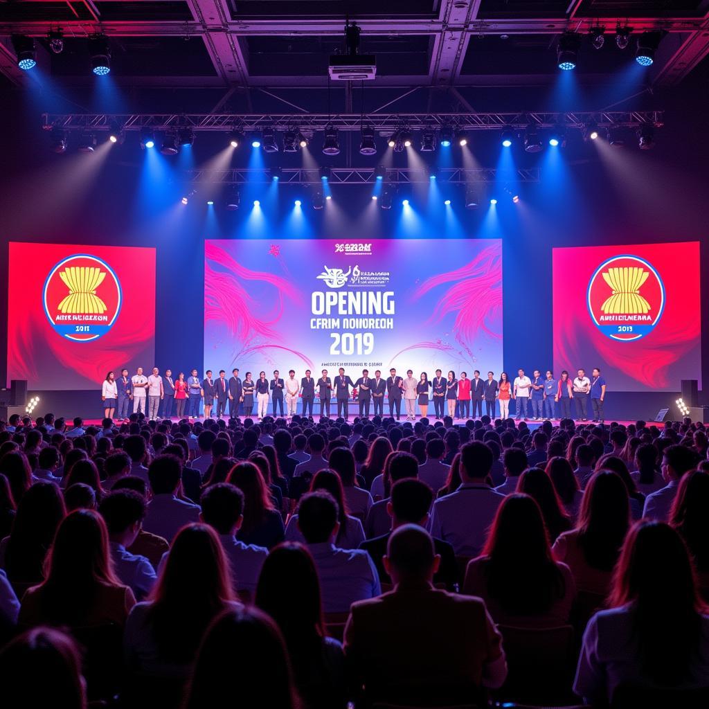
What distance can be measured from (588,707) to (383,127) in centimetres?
1607

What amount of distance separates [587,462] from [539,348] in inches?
592

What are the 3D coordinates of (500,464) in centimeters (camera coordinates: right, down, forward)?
(153, 115, 719)

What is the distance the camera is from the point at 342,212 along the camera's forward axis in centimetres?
2156

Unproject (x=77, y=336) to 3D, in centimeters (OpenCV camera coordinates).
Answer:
(-777, -49, 1933)

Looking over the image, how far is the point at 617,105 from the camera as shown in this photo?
1828cm

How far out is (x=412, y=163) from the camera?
2009 centimetres

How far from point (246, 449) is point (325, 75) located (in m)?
12.1

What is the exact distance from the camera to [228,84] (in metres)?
17.6

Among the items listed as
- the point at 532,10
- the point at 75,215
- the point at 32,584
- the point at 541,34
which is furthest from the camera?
the point at 75,215

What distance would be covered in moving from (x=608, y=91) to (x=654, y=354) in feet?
23.5

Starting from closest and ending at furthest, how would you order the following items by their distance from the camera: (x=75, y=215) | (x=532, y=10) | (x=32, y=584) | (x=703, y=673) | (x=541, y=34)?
(x=703, y=673) < (x=32, y=584) < (x=532, y=10) < (x=541, y=34) < (x=75, y=215)

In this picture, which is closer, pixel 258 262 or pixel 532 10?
pixel 532 10

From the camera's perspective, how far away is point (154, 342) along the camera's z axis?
20484mm

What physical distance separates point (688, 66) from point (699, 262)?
4.97 metres

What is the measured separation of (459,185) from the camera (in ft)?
70.2

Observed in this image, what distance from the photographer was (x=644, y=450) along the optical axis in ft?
19.4

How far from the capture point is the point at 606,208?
1998 cm

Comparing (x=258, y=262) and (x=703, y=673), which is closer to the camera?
(x=703, y=673)

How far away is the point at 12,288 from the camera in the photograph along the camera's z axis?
18469 millimetres

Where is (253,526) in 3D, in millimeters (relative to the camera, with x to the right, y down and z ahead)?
(-621, 1061, 4254)

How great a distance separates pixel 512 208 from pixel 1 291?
48.6ft

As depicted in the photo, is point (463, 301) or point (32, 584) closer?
point (32, 584)
